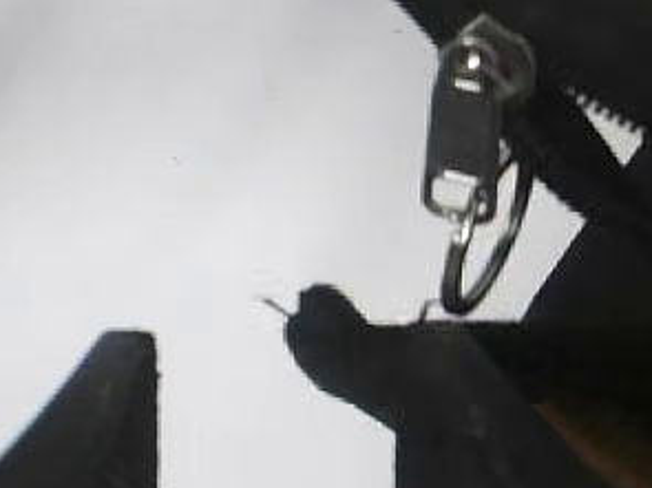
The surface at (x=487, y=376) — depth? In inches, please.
Approx. 4.1 in.
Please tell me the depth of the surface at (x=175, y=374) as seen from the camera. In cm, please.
Approx. 36.9 cm.
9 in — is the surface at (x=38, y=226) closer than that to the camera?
No.
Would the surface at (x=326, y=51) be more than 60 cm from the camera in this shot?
No.
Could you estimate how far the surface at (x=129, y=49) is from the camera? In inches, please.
Approx. 15.3 in.
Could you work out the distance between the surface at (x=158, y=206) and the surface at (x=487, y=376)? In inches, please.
Approx. 11.2 in.
